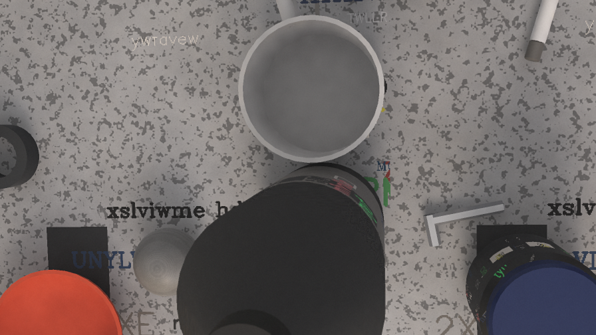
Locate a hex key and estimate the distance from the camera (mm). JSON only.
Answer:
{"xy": [457, 216], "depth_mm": 503}

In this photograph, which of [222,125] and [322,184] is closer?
[322,184]

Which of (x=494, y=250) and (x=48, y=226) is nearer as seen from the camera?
(x=494, y=250)

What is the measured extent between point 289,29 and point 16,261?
0.946ft

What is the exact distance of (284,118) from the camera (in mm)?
516

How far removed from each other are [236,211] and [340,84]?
241 mm

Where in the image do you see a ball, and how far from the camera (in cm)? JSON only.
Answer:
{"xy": [161, 260], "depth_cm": 48.8}

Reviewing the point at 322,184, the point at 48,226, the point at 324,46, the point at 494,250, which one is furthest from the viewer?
the point at 48,226

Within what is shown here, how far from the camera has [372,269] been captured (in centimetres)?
28.2

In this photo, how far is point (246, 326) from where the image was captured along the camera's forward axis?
0.213 meters

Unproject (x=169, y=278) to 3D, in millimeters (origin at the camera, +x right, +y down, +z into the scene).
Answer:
(-89, 77, 490)

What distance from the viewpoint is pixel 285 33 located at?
1.522 ft

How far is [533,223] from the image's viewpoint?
504mm

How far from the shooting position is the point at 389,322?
0.522 metres

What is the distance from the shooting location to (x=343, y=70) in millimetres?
508

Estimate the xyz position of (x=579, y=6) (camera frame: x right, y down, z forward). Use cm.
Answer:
(19.7, -11.3, 49.0)

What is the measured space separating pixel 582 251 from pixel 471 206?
8.5 cm

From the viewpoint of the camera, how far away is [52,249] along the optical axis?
549 mm

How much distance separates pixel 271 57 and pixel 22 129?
20.4 centimetres
